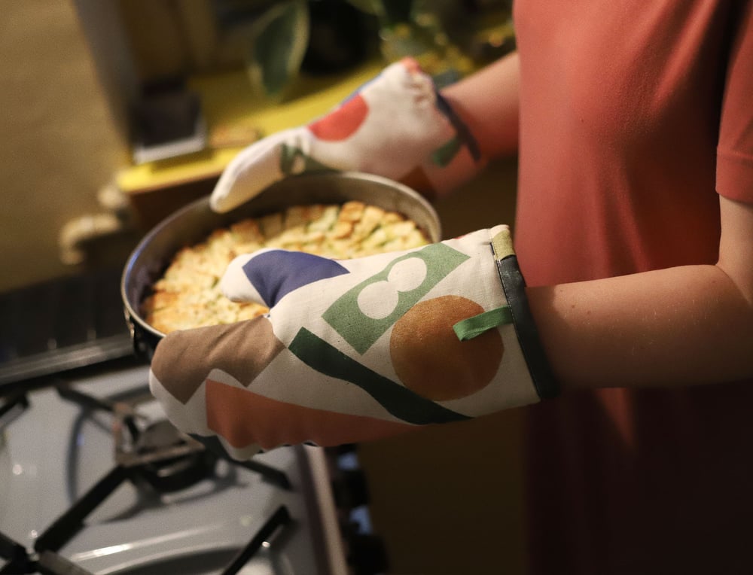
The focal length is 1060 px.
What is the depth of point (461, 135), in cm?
98.7
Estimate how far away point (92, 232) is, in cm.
132.6
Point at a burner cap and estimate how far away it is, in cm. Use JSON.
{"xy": [171, 457], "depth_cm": 88.8}
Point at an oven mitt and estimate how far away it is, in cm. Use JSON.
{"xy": [358, 346], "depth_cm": 71.6}
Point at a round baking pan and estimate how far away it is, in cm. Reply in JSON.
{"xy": [258, 205], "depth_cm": 102.5}
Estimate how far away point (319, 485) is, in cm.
88.7
